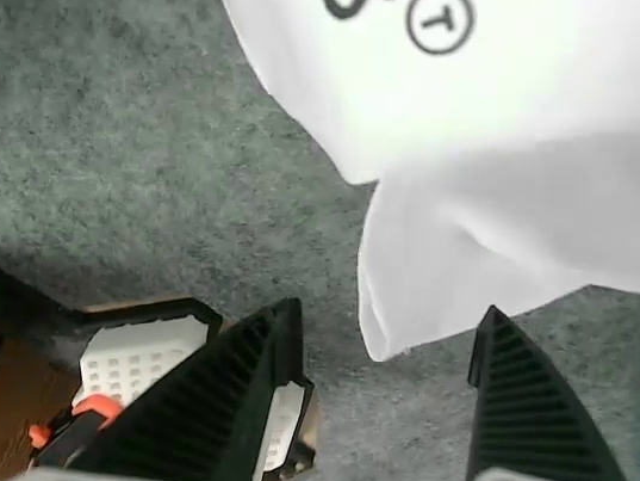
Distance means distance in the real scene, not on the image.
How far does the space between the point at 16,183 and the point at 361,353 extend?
0.151 metres

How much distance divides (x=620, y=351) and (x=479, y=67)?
133 millimetres

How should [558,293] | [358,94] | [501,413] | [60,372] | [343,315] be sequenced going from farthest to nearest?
[60,372]
[343,315]
[558,293]
[358,94]
[501,413]

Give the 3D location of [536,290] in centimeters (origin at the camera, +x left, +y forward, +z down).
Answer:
(-8.1, 19.8, 1.9)

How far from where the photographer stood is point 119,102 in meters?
0.176

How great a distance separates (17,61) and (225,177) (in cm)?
7.4

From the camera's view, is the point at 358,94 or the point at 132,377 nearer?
the point at 358,94

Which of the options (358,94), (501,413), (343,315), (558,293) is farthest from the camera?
(343,315)

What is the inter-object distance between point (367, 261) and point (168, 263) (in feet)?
0.263

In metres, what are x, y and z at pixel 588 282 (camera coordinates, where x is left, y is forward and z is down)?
(-0.097, 0.192, 0.015)

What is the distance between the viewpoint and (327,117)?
0.552 feet

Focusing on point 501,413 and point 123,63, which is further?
point 123,63

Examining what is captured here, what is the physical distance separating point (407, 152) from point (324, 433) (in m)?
0.167

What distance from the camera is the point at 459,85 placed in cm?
15.6

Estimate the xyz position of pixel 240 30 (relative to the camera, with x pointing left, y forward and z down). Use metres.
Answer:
(0.023, 0.156, -0.061)

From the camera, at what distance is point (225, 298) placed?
8.83 inches

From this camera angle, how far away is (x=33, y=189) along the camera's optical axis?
20.4 cm

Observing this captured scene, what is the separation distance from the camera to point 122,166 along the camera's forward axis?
192 mm

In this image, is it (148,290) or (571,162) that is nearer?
(571,162)

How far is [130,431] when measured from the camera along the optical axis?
0.289 ft

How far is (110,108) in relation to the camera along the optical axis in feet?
0.584

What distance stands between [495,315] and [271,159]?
94 mm

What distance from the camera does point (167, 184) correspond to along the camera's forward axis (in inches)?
7.62
